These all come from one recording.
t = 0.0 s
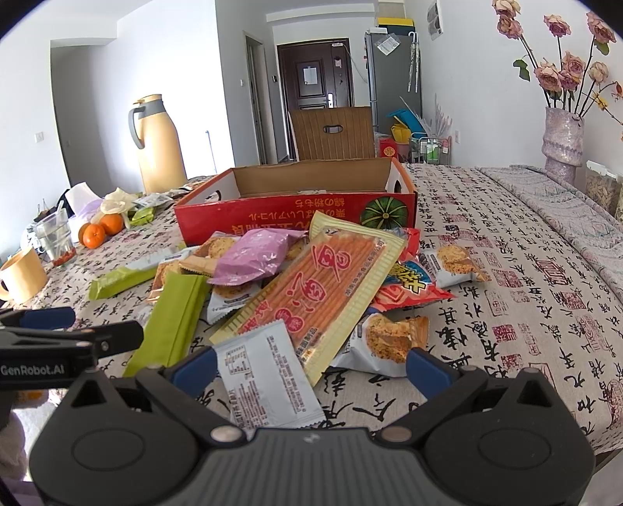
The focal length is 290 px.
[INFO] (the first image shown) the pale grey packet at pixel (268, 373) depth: 193 mm.
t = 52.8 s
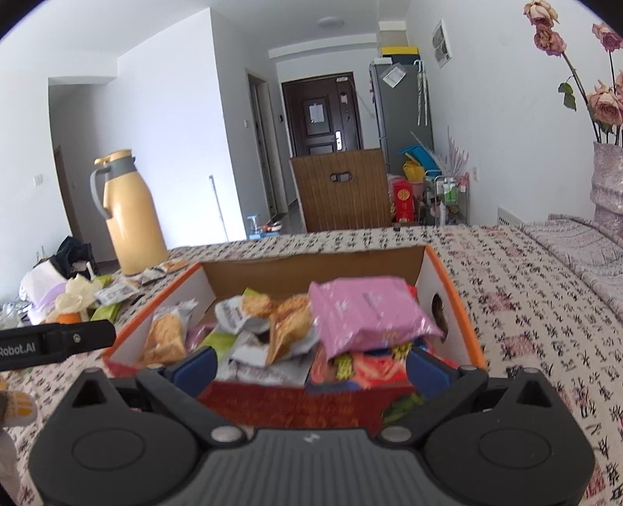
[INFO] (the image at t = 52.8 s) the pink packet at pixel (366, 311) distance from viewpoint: 199 mm.
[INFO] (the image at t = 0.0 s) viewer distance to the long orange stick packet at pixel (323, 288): 237 mm.
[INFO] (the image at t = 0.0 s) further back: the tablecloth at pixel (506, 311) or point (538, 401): The tablecloth at pixel (506, 311).
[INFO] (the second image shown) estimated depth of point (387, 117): 2564 mm.
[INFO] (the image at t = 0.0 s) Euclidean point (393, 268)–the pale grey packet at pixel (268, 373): 143 mm.
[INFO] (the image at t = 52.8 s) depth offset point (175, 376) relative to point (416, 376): -24 mm.
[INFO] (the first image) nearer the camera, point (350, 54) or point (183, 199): Point (183, 199).
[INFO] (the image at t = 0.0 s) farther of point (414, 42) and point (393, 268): Point (414, 42).
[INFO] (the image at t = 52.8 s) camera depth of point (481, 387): 72 mm.
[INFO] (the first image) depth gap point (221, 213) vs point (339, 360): 165 mm.
